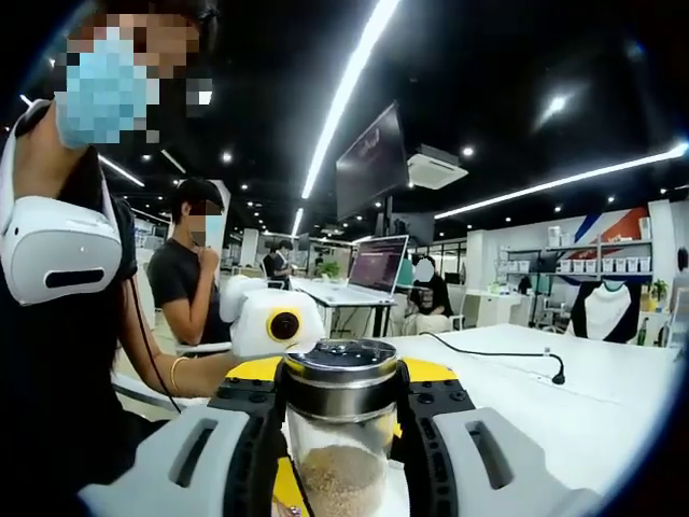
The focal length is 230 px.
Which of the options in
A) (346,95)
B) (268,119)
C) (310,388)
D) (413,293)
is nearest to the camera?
(310,388)

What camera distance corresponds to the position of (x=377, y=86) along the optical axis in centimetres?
193.3

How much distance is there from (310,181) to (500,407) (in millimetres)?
4445

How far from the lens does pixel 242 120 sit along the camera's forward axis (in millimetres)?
2558

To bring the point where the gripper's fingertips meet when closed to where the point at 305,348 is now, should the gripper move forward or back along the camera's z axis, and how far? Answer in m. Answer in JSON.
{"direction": "back", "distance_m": 0.023}

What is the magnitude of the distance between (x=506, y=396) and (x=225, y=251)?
17.958ft

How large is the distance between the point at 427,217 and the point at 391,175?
5.019 feet

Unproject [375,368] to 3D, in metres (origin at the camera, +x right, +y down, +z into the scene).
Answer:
(0.014, 0.047, 0.087)

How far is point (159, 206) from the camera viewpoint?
4.56 meters

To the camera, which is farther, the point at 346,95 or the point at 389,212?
the point at 346,95

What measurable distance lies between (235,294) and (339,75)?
254.8cm

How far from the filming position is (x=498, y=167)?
288.6cm

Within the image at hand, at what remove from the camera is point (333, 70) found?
174.0cm

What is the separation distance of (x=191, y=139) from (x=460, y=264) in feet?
21.01

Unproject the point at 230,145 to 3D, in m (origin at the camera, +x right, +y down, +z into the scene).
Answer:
(-1.886, -1.913, 3.204)

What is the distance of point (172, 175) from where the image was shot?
387.8cm

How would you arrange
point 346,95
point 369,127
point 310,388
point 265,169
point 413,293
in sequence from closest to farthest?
point 310,388, point 369,127, point 346,95, point 413,293, point 265,169

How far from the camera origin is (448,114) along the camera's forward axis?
7.024 feet

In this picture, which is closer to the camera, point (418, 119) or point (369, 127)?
point (369, 127)

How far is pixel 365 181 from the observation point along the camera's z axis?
0.91 metres

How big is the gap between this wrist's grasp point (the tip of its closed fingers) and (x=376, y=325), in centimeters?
87.7

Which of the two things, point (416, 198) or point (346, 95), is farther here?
point (416, 198)

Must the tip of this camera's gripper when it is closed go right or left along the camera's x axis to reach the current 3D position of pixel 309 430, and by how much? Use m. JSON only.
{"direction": "left", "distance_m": 0.026}

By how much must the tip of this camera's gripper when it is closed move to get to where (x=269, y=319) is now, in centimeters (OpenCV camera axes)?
(-6.2, -1.2, 2.2)

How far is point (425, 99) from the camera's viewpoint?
6.531ft

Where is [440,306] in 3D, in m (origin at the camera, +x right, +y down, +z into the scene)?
(1.004, 0.489, 2.111)

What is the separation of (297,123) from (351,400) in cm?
330.4
